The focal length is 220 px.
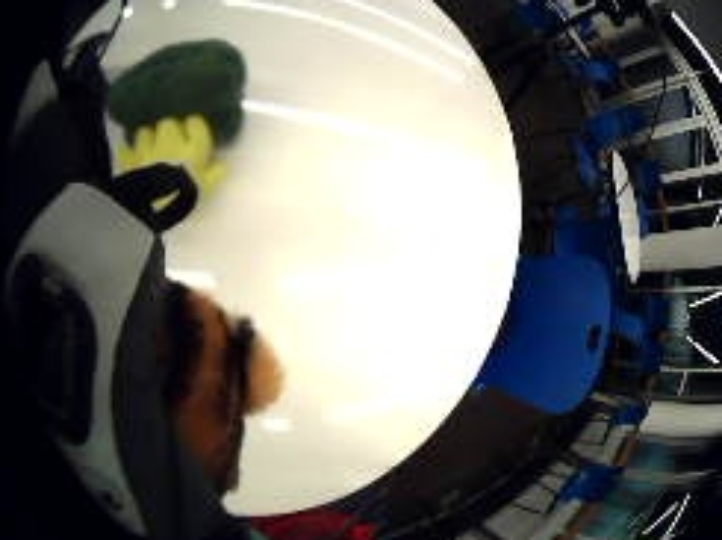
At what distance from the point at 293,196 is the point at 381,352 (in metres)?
0.185

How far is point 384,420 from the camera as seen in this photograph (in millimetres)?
246

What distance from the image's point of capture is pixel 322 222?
0.704 ft

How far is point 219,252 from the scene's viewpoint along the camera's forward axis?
18.6cm

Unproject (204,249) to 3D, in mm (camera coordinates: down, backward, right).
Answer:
(-17, -181, -142)

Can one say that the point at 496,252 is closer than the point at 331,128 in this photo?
No

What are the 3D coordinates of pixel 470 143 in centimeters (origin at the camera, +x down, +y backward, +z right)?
(-18.7, -26.8, 15.3)

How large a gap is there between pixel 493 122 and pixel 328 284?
375 millimetres

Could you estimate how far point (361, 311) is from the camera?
0.228 meters

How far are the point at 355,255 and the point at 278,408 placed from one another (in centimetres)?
18.2

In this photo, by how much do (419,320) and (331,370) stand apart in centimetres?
11.4

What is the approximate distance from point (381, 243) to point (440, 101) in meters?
0.226

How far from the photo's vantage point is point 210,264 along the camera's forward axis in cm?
18.3

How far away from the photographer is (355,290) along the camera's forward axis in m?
0.226

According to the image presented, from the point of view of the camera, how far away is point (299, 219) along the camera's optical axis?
0.208 metres

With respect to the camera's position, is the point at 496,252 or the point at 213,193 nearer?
the point at 213,193

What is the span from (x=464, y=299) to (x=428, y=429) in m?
0.196

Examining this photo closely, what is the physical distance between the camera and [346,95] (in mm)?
211

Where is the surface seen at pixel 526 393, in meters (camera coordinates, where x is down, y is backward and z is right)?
(0.335, -0.432, 0.416)

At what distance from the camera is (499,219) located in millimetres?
293

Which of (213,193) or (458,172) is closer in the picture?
(213,193)
